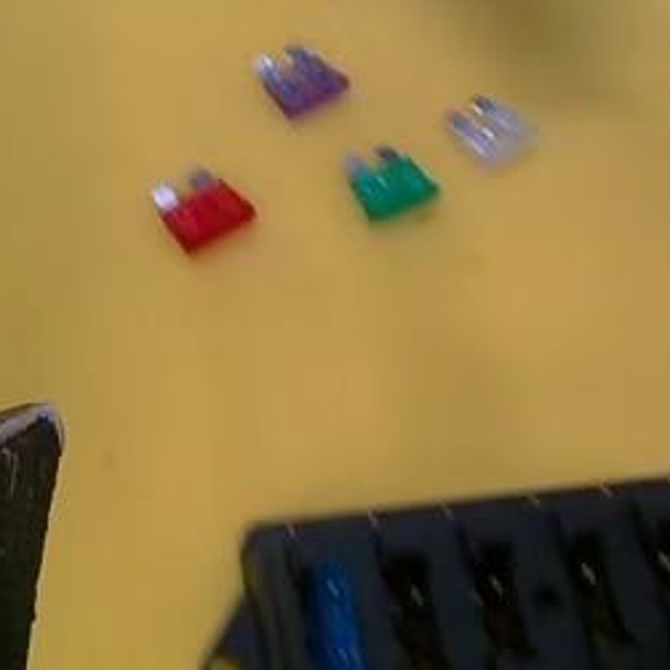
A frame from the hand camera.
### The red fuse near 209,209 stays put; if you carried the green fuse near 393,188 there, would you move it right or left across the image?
left

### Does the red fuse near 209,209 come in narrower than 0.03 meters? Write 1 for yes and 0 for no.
1

